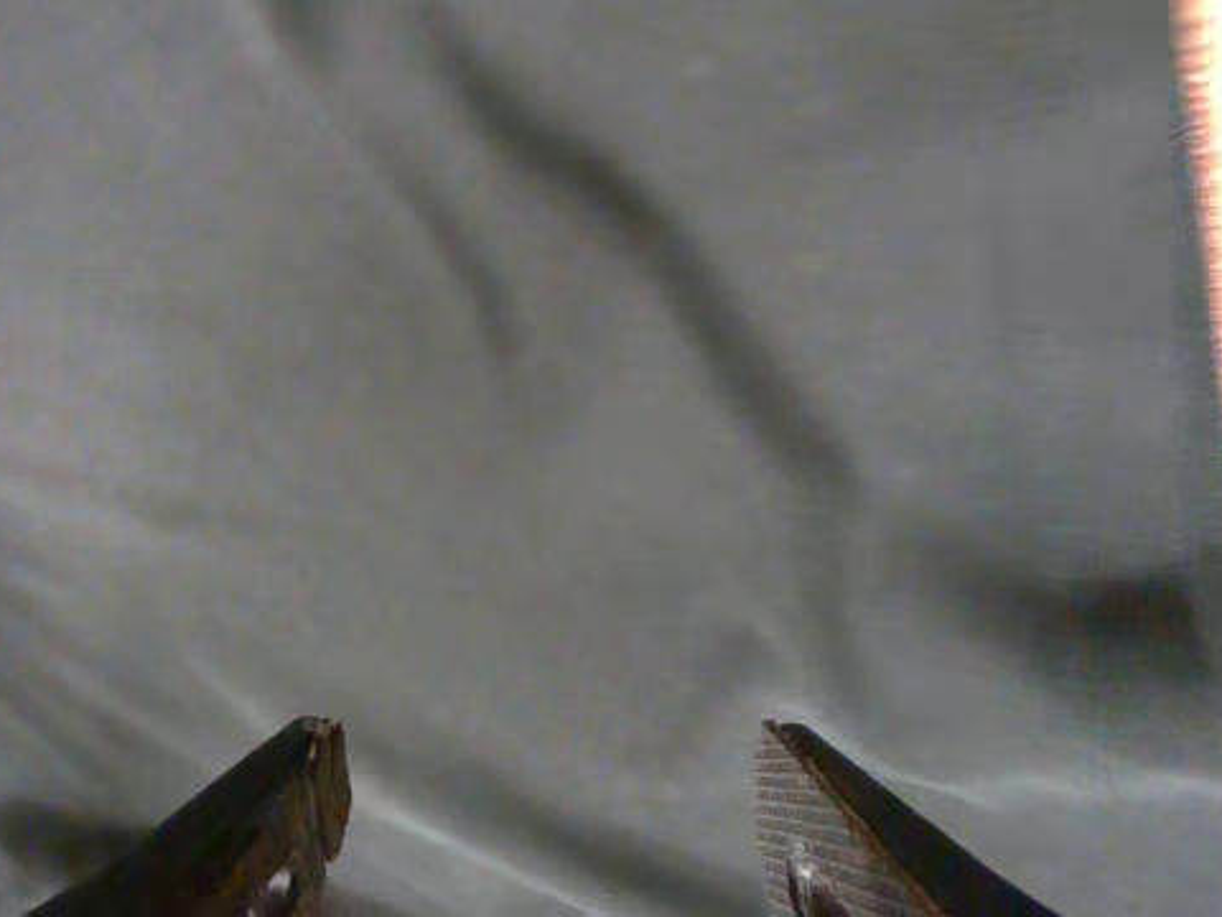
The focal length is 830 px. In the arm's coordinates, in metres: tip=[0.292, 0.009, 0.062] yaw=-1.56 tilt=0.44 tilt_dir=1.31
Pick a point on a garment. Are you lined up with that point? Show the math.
Garment: pixel (533, 383)
Spot straight below the gripper: (713, 528)
Gap right in the picture ≈ -0.039 m
Gap up in the picture ≈ 0.024 m
Picture right, in the arm's axes = (cos(yaw), sin(yaw)) = (cos(-1.56), sin(-1.56)) = (0.011, -1.000)
Picture up, in the arm's axes = (-sin(yaw), cos(yaw)) = (1.000, 0.011)
Move = gap right · picture right + gap up · picture up = -0.039 · (0.011, -1.000) + 0.024 · (1.000, 0.011) = (0.024, 0.039) m
Goal = tip + move = (0.292, 0.009) + (0.024, 0.039) = (0.316, 0.048) m
Distance to move = √(0.024² + 0.039²) = 0.046 m
Lined up (within 0.02 m)? 0.046 ≥ 0.02, so no
